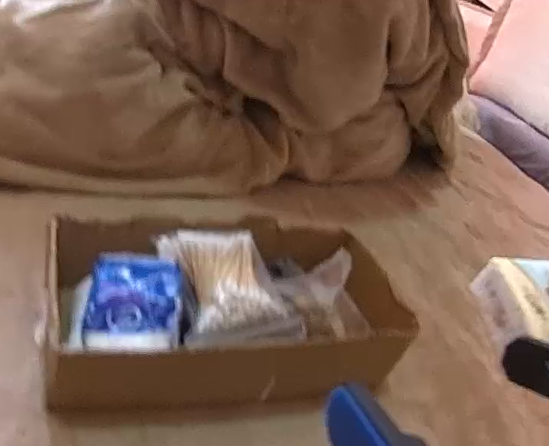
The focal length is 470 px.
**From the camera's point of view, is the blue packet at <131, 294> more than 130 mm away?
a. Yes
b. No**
a

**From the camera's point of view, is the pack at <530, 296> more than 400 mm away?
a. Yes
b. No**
b

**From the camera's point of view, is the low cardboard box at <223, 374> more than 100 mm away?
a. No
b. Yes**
b

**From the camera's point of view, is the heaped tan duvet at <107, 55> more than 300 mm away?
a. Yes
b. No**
a

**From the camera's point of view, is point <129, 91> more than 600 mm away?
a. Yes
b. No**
b

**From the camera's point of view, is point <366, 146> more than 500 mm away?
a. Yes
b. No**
a

